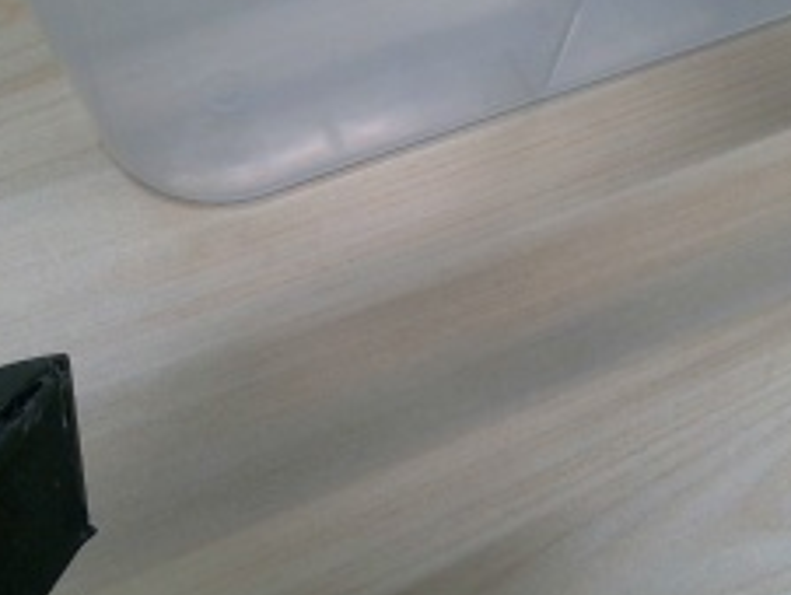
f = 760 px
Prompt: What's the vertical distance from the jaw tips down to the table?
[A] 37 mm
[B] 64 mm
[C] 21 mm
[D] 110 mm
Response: A

